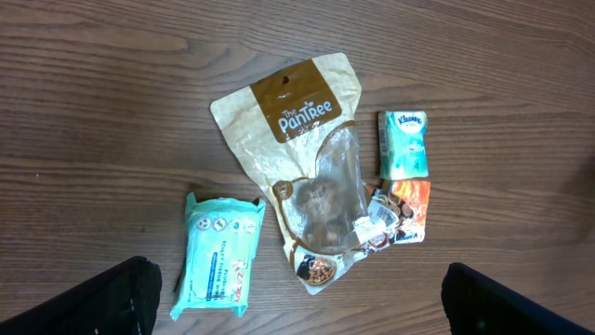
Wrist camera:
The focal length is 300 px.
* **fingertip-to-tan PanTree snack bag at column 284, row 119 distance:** 21 cm
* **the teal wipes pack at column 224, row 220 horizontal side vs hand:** left
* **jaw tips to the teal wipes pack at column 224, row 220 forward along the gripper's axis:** 17 cm
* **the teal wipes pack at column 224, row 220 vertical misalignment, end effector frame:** down 10 cm
